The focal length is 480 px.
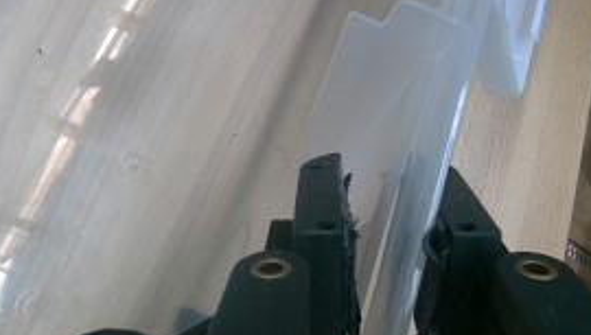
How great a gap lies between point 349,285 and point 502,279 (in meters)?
0.023

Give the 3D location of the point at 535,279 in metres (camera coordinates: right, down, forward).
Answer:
(0.033, 0.016, 0.062)

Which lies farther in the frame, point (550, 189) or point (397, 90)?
point (550, 189)

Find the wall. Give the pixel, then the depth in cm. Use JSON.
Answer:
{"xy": [390, 237], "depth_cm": 8.3}

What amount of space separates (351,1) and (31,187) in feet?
0.466

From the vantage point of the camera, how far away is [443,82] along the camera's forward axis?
0.275ft

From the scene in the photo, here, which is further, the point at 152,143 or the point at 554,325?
the point at 152,143

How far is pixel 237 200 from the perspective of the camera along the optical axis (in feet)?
0.571

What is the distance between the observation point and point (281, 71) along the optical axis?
19.3 cm

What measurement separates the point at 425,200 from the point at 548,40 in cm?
18.0

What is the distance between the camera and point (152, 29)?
19.1 centimetres

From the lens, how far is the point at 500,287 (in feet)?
0.210

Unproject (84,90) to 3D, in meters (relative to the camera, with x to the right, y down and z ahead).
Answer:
(-0.075, -0.027, 0.180)

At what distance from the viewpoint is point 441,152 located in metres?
0.078

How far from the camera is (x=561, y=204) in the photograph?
0.624 feet

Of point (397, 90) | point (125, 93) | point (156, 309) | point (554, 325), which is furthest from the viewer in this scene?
point (125, 93)

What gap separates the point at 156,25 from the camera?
192mm

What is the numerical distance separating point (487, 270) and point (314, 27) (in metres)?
0.151
